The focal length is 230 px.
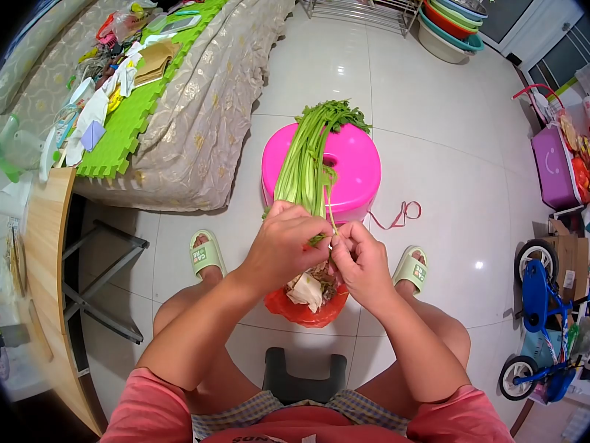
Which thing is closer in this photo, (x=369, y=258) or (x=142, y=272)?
(x=369, y=258)

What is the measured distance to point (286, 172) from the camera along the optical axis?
1.584 ft

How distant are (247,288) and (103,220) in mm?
1006

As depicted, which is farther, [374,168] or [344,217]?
[344,217]

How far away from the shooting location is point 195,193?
1.686 ft

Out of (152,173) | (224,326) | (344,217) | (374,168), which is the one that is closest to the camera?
(224,326)

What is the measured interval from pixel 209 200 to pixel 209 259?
20.2 cm

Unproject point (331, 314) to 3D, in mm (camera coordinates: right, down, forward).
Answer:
(91, 240, 546)

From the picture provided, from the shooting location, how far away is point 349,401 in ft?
1.150

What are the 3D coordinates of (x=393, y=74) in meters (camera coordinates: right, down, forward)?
(0.624, -0.962, 1.141)

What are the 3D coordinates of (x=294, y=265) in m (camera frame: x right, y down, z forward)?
(-0.001, 0.048, 0.248)

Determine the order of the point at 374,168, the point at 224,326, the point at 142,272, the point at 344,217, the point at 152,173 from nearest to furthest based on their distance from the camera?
the point at 224,326 < the point at 152,173 < the point at 374,168 < the point at 344,217 < the point at 142,272

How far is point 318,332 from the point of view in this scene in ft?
2.390

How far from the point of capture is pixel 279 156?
52.8 centimetres

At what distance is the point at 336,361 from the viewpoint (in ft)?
2.216

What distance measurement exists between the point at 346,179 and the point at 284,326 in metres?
0.529

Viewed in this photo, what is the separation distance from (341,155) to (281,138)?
0.154m

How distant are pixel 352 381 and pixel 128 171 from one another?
3.143ft

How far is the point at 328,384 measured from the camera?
1.776 ft

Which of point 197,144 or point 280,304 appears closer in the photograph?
point 197,144

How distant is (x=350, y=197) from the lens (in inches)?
20.27

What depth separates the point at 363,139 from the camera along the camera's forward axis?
0.530 meters

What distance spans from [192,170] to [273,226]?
32.8 cm
